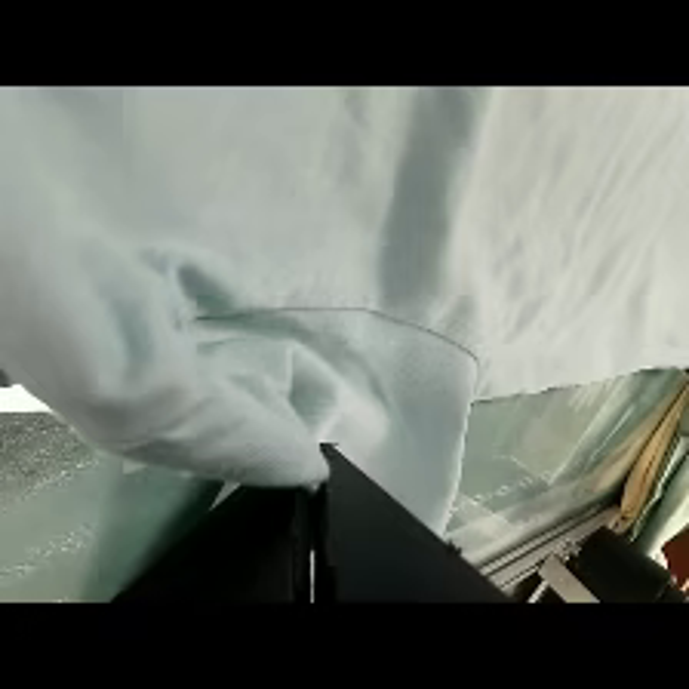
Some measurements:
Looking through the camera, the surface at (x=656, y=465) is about 69.6 centimetres away.
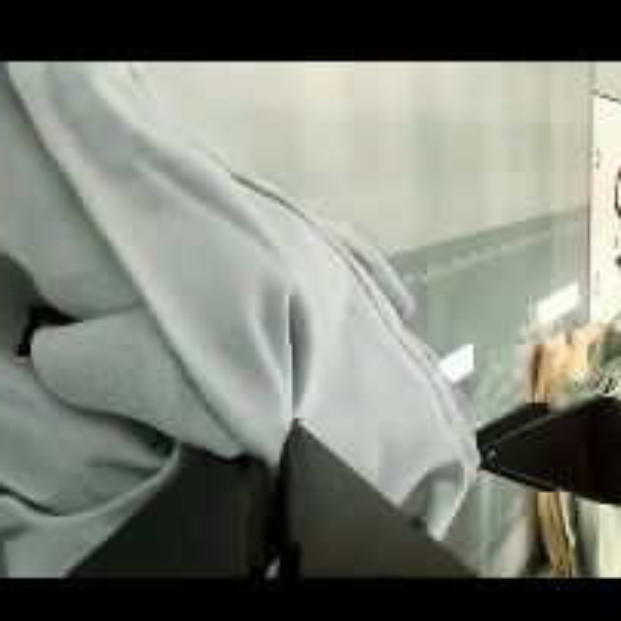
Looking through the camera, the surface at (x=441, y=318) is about 50.2 centimetres away.
